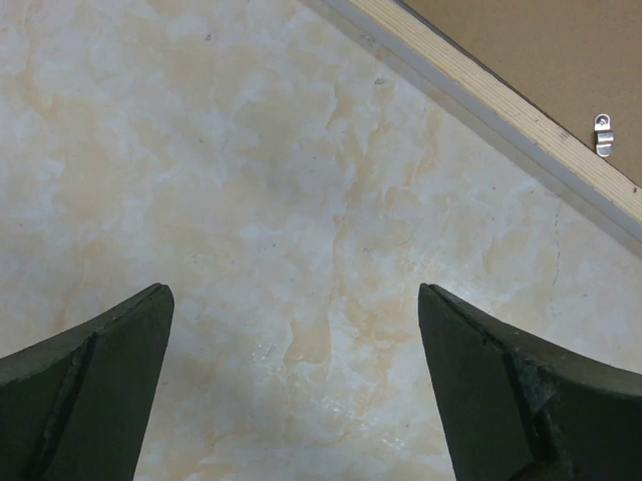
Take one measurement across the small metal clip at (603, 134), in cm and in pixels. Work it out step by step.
Physical size ≈ 2.3 cm
Endpoints: (602, 114), (606, 156)
Size in the image = √((606 - 602)² + (156 - 114)²) = 42 px
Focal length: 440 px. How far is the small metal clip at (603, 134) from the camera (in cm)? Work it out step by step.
Distance = focal length · physical size / size in the image = 440 · 2.3 / 42 = 24.1 cm
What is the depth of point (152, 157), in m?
0.276
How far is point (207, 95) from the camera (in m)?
0.270
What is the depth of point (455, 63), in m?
0.237
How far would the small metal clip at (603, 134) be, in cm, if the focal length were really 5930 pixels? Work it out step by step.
Distance = focal length · physical size / size in the image = 5930 · 2.3 / 42 = 324.7 cm
